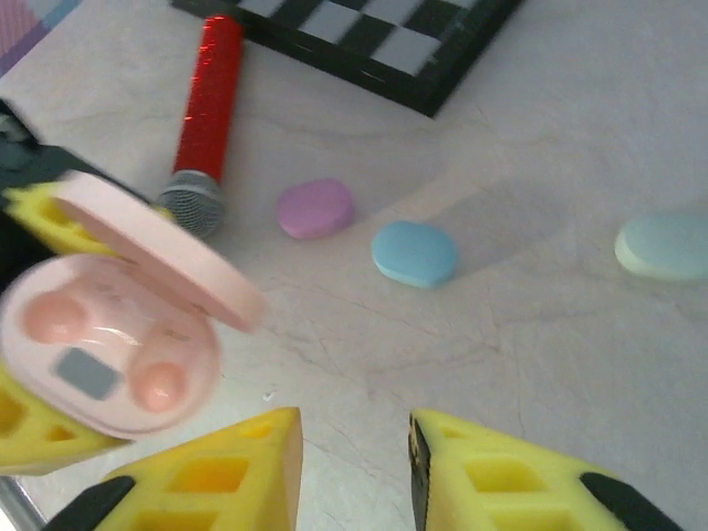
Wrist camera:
Prompt: Applying a synthetic depth-of-field filter focused right near the lens, which would lose less detail, the blue pebble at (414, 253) or the lid?
Response: The lid.

Prompt: After mirroring the image left-to-right, would the blue pebble sit to the right or left of the lid?
Response: Left.

Prompt: Counting the blue pebble and the lid, how many lie further left in the image than the lid: one or none?
Response: None.

Prompt: If the lens is focused on the lid, should I tell the photographer to turn the focus farther or nearer to sharpen the blue pebble?
Response: Farther.

